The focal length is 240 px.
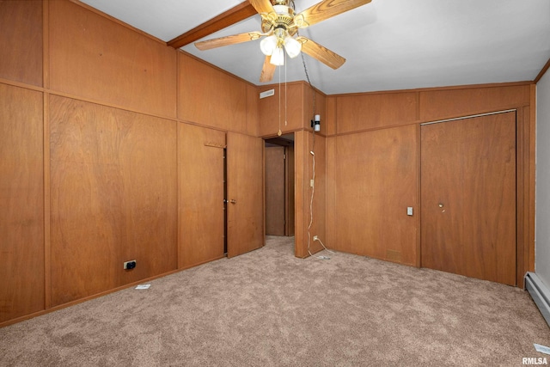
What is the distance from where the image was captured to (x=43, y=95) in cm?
224

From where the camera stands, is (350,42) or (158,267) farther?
(158,267)

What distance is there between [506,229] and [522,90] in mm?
1675

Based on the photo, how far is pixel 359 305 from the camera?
8.00 ft

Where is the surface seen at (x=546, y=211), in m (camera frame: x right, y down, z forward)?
(2.81, 0.28, 2.50)

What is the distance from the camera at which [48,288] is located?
2.28m

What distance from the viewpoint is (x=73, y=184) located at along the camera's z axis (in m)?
2.43

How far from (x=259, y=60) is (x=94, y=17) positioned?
186 cm

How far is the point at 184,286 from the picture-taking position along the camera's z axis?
285cm

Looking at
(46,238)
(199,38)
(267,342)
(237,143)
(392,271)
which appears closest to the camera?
(267,342)

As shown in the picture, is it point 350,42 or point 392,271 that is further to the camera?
point 392,271

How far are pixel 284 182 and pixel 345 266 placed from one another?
251 centimetres

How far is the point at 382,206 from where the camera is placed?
383cm

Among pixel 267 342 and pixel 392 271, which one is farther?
pixel 392 271

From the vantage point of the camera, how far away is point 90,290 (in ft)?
8.32

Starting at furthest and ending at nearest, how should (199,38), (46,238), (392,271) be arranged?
(392,271)
(199,38)
(46,238)

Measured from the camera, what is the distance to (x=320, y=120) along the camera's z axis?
4.14 metres

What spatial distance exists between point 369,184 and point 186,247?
2.99 m

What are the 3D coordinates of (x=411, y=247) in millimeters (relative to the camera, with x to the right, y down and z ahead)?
(2022, 944, 3576)

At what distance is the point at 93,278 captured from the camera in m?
2.55

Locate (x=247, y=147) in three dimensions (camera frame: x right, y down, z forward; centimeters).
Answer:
(-47, -63, 419)

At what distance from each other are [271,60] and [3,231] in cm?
270

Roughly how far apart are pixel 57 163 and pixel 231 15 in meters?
2.23
